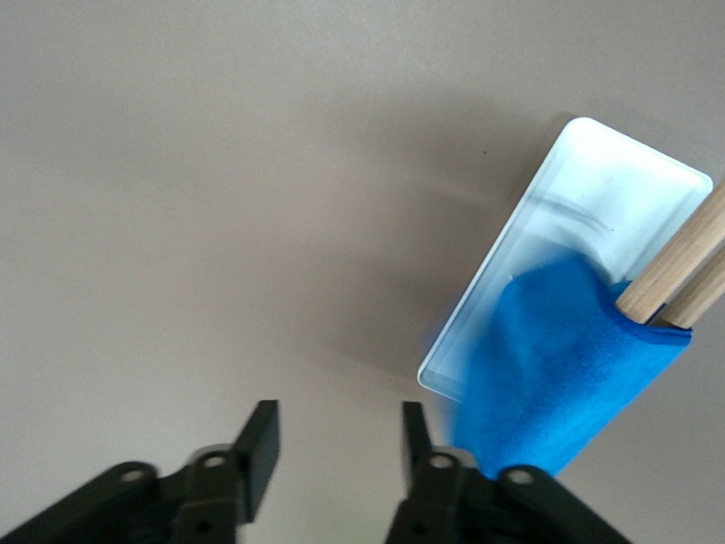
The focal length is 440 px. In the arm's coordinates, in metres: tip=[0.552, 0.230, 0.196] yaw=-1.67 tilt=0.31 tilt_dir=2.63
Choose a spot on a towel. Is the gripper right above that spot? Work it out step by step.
Towel: at (562, 381)
Where the gripper would land: (383, 263)
Offset right in the image ≈ 0.101 m
Offset up in the image ≈ -0.014 m
Image right, in the arm's axes = (cos(yaw), sin(yaw)) = (cos(-1.67), sin(-1.67)) = (-0.099, -0.995)
Image up, in the arm's axes = (-sin(yaw), cos(yaw)) = (0.995, -0.099)
Move = offset right × image right + offset up × image up = 0.101 × (-0.099, -0.995) + (-0.014) × (0.995, -0.099) = (-0.024, -0.099) m
Goal = tip + move = (0.552, 0.230) + (-0.024, -0.099) = (0.528, 0.131) m
Distance to move = √((-0.024)² + (-0.099)²) = 0.102 m
Lined up (within 0.02 m)? 0.102 ≥ 0.02, so no
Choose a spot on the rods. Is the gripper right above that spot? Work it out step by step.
Rods: at (679, 265)
Where the gripper would land: (383, 263)
Offset right in the image ≈ 0.141 m
Offset up in the image ≈ 0.050 m
Image right, in the arm's axes = (cos(yaw), sin(yaw)) = (cos(-1.67), sin(-1.67)) = (-0.099, -0.995)
Image up, in the arm's axes = (-sin(yaw), cos(yaw)) = (0.995, -0.099)
Move = offset right × image right + offset up × image up = 0.141 × (-0.099, -0.995) + 0.050 × (0.995, -0.099) = (0.036, -0.145) m
Goal = tip + move = (0.552, 0.230) + (0.036, -0.145) = (0.588, 0.085) m
Distance to move = √(0.036² + (-0.145)²) = 0.149 m
Lined up (within 0.02 m)? 0.149 ≥ 0.02, so no
